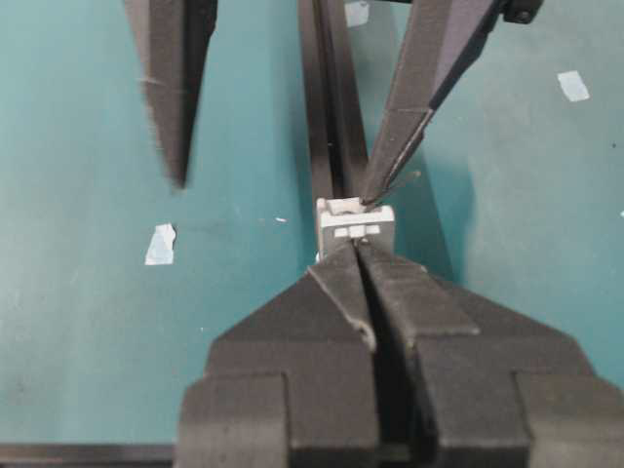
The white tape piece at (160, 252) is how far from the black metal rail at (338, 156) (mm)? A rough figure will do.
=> ~78 mm
